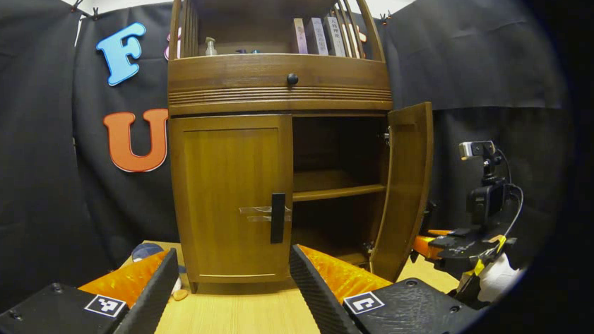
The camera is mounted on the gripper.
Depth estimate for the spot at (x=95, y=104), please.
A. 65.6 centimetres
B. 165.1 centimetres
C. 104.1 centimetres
A.
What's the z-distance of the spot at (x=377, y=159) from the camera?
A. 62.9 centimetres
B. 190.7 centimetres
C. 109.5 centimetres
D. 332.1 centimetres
A.
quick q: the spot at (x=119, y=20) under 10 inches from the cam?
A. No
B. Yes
A.
